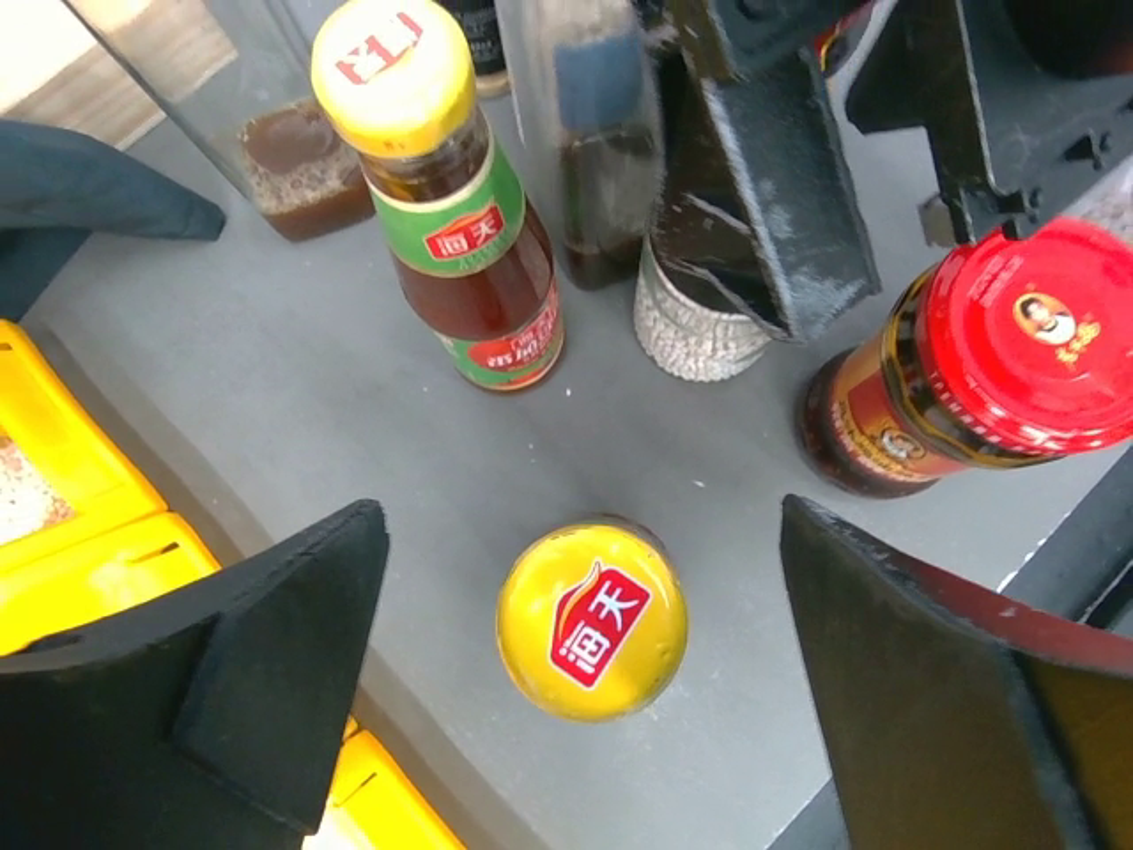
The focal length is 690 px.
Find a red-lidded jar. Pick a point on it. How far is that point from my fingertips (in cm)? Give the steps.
Where the fingertips would meet: at (579, 515), depth: about 14.9 cm
Red-lidded jar: at (997, 367), depth: about 17.6 cm
Forward = object depth - fingertip depth = 17.6 - 14.9 = 2.7 cm
Right of the fingertips: about 10.7 cm
Down from the fingertips: about -3.4 cm
Straight-line distance = sqrt(forward^2 + right^2 + down^2) = sqrt(2.7^2 + 10.7^2 + (-3.4)^2) = 11.5 cm
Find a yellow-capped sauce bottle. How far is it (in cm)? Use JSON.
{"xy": [392, 62], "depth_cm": 13.9}
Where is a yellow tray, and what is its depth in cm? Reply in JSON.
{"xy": [92, 477], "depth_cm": 27.8}
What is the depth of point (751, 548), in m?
0.302
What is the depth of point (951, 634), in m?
0.079
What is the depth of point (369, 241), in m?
0.338
